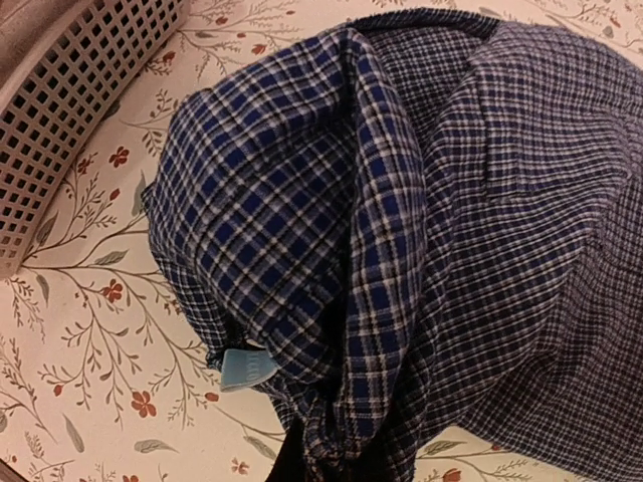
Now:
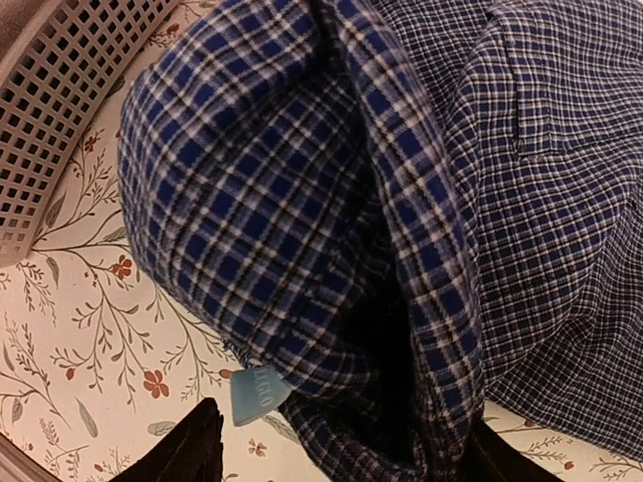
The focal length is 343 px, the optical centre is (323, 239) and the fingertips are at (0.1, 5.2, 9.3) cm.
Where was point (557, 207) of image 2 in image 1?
[522, 244]
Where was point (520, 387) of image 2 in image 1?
[487, 414]
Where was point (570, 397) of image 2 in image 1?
[533, 423]
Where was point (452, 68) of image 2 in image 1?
[435, 114]
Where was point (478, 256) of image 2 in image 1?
[444, 288]
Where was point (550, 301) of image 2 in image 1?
[517, 332]
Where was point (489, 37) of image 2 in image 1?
[464, 86]
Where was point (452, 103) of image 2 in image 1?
[426, 147]
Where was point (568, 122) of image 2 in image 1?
[535, 165]
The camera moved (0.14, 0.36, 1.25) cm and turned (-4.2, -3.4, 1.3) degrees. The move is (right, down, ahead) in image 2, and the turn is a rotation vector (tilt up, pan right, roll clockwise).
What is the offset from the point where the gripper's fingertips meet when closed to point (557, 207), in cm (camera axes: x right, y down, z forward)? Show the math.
Same point in image 1: (522, 244)
Lens distortion: too large to triangulate
Depth ~ 11.1 cm
Right of the camera ~ 9.0 cm
Down from the camera ~ -1.2 cm
From the fingertips = (right, down, depth) - fingertips = (9.0, -1.2, 11.1) - (0.1, 5.2, 9.3) = (8.9, -6.4, 1.8) cm
Between the fingers? no
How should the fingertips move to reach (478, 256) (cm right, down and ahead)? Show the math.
Same point in image 1: (444, 288)
Lens distortion: small
Corrected for the turn = (444, 288) rotated by (4.2, 3.4, -1.3) degrees = (467, 260)
Parallax in x = 467 - 478 = -11 px
Pixels from centre = 467 - 323 = 144 px
Depth = (focal length * move right - pixels from centre * move ahead) / parallax = (343 * 0.14 - 144 * 1.25) / (-11) = (48.02 - 180) / (-11) = -131.98 / (-11) = 12.0 cm
Right of the camera ~ 5.8 cm
Down from the camera ~ 0.6 cm
From the fingertips = (right, down, depth) - fingertips = (5.8, 0.6, 12.0) - (0.1, 5.2, 9.3) = (5.7, -4.6, 2.7) cm
Between the fingers? no
